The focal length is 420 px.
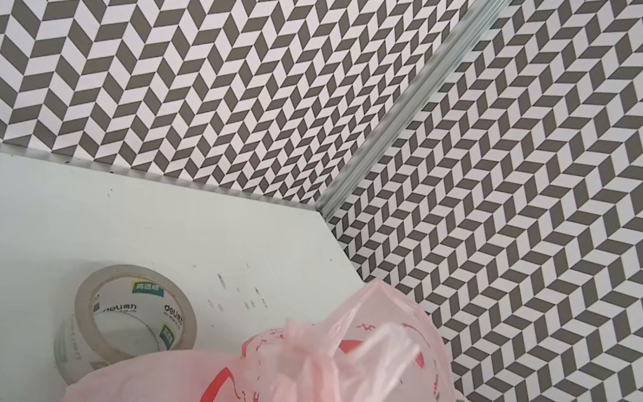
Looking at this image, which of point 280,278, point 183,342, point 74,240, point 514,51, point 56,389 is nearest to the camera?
point 56,389

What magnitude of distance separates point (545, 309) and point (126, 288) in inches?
22.64

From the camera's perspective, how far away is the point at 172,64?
0.49 meters

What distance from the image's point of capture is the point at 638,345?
1.869ft

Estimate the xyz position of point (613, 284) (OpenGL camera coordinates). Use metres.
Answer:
(0.388, -0.104, -0.590)

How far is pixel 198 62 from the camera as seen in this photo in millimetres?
505

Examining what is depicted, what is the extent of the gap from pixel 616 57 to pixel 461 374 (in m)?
0.49

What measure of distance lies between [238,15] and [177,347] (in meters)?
0.36

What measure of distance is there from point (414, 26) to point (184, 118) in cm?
37.6

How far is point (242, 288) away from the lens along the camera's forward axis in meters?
0.52

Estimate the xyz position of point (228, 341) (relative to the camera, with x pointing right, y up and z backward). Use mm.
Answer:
(-102, -144, -441)

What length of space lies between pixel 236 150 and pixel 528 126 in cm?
44.3

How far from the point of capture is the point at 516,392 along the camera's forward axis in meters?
0.65

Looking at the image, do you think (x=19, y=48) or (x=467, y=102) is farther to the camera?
(x=467, y=102)

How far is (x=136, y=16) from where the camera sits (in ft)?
1.42

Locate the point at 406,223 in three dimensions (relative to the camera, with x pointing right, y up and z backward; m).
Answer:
(0.152, -0.039, -0.772)

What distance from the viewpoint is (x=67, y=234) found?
0.40 m

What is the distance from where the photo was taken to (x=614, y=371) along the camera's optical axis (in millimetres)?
583

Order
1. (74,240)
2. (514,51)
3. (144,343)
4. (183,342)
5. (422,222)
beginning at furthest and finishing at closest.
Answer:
(422,222)
(514,51)
(74,240)
(144,343)
(183,342)

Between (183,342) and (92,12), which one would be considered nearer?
(183,342)

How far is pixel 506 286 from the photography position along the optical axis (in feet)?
2.19

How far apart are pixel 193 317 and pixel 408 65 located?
0.53 metres
